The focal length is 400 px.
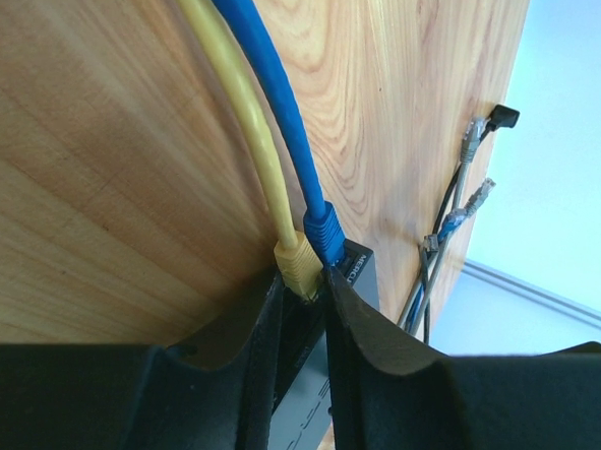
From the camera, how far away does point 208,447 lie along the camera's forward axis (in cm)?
4.8

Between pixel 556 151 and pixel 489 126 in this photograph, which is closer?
pixel 489 126

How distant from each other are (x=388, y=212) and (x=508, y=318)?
0.807 metres

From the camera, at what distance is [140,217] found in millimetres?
87

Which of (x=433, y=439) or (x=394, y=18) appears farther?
(x=394, y=18)

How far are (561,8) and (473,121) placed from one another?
0.151m

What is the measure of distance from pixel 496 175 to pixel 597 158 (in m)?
0.147

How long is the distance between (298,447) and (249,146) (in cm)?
14.0

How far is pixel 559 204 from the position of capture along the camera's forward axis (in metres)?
0.608

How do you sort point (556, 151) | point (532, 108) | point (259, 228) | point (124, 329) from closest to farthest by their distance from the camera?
point (124, 329) < point (259, 228) < point (532, 108) < point (556, 151)

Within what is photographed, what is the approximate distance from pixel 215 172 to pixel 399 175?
158 mm

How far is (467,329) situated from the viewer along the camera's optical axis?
2.984 feet

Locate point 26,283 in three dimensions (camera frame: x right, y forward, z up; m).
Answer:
(-0.049, 0.071, -0.011)

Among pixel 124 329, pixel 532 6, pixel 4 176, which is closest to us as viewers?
pixel 4 176

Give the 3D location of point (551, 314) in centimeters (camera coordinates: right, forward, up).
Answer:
(56.3, 87.5, -20.1)

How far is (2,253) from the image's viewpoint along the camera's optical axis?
6.6cm

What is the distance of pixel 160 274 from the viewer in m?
0.099

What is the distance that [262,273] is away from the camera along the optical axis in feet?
0.458

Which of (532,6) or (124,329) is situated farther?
(532,6)

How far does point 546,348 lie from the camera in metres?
0.850

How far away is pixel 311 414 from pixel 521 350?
2.836 feet

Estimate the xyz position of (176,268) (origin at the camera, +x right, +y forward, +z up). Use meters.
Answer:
(-0.032, 0.103, -0.011)

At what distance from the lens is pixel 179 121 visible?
86 millimetres
